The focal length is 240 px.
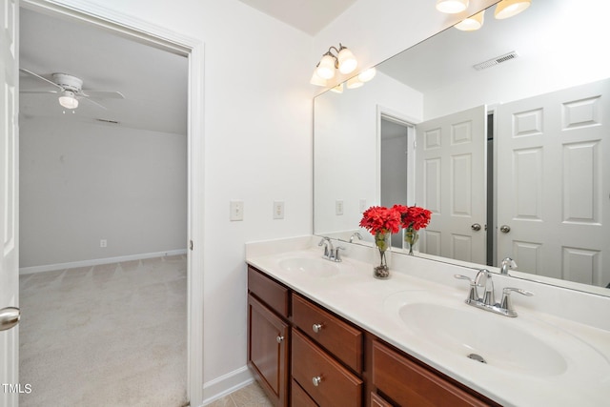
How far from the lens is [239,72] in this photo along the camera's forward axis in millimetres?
1536

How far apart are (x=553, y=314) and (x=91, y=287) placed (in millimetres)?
4392

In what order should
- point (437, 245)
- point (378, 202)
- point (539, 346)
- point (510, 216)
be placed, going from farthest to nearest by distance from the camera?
point (378, 202), point (437, 245), point (510, 216), point (539, 346)

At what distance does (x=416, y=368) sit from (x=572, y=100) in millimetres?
1036

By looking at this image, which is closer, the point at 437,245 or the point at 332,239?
the point at 437,245

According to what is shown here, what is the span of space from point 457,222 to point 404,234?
260 mm

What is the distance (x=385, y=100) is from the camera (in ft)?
4.79

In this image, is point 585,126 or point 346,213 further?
point 346,213

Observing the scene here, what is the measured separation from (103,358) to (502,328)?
250cm

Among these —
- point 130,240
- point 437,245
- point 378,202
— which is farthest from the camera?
point 130,240

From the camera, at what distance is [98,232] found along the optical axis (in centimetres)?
421

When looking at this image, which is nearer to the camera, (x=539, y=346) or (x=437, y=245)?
(x=539, y=346)

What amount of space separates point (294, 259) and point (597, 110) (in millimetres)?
1478

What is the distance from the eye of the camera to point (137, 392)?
4.91 ft

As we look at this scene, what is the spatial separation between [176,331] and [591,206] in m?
2.78

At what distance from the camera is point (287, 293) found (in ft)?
3.83

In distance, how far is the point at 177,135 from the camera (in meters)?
4.91

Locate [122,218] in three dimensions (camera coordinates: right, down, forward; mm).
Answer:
(-3362, 281, 4426)

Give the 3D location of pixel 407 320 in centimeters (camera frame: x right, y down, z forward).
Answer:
(38, 43, 88)

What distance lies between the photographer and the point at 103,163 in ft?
13.8

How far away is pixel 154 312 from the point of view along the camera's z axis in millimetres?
2525

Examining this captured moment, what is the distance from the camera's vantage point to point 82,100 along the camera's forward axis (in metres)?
3.11

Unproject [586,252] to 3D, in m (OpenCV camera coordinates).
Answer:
(0.96, 0.17, 0.82)
